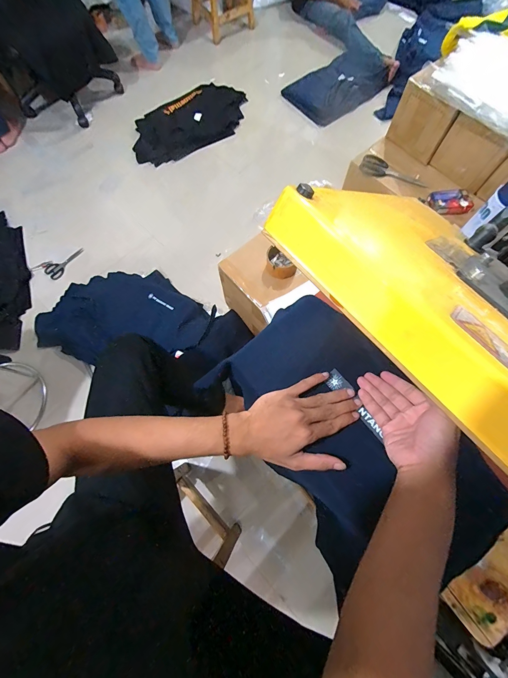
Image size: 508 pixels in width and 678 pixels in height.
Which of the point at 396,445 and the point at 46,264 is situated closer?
the point at 396,445

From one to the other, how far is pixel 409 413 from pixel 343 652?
0.864 ft

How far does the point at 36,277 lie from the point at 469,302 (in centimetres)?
173.5

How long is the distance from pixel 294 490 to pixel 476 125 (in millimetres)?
1165

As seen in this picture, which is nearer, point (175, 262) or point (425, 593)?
point (425, 593)

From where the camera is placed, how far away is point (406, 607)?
27.6cm

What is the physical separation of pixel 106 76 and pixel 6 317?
59.09 inches

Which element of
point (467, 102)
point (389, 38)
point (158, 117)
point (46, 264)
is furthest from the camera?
point (389, 38)

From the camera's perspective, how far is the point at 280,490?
3.511 feet

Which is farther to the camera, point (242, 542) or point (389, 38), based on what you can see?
point (389, 38)

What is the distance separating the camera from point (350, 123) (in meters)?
1.69

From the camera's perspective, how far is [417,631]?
26.6 centimetres

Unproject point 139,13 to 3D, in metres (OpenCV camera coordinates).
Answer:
(-0.630, -1.786, 1.607)

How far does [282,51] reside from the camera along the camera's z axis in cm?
174.1

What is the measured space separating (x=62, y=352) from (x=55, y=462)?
114.9 centimetres

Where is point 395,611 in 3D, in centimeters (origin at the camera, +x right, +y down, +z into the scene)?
(13.3, 25.7, 27.6)

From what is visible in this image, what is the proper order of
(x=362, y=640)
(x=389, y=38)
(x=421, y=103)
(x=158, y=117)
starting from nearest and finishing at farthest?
(x=362, y=640) < (x=421, y=103) < (x=158, y=117) < (x=389, y=38)

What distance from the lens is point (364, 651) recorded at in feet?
0.89

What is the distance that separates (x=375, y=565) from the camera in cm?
30.6

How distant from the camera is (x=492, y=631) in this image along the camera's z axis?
44.4 centimetres

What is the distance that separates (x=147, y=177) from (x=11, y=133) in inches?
35.18

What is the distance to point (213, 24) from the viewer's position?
1730 millimetres

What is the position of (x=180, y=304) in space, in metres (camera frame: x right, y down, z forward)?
(-0.304, -0.144, 1.213)
